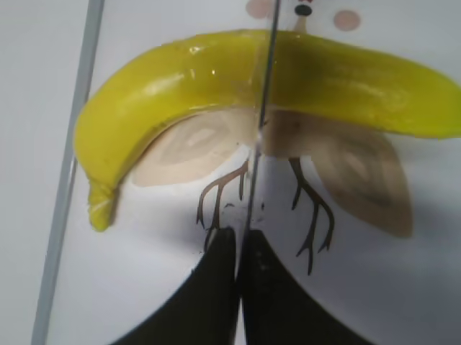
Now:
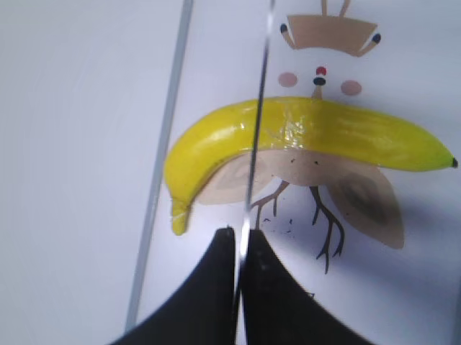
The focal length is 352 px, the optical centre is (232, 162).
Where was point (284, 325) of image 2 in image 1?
on the gripper
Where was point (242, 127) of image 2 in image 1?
[192, 75]
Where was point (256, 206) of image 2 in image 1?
[216, 187]
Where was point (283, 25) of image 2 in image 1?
out of view
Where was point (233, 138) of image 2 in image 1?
[178, 91]
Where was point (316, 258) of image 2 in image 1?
[296, 255]
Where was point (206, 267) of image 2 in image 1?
on the gripper
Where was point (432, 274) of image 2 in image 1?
[444, 268]
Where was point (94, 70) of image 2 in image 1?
out of view
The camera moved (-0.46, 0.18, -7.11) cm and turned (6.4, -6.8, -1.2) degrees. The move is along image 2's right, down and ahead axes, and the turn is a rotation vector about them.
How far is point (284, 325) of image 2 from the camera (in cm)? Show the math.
In image 1: it moves with the camera, so can't triangulate
Depth ~ 6.7 cm
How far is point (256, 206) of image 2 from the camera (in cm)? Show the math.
In image 1: (216, 187)
Lens distortion: small
Corrected for the turn = (216, 187) rotated by (-6.4, 6.8, 1.2) degrees = (257, 227)
Shift in y = 227 - 206 = 21 px
Pixels from centre = 227 - 162 = 65 px
Depth = (focal length * move down - pixels from centre * move ahead) / shift = (352 * 0.18 - 65 * (-7.11)) / 21 = (63.36 - (-462.15)) / 21 = 525.51 / 21 = 25.0 cm
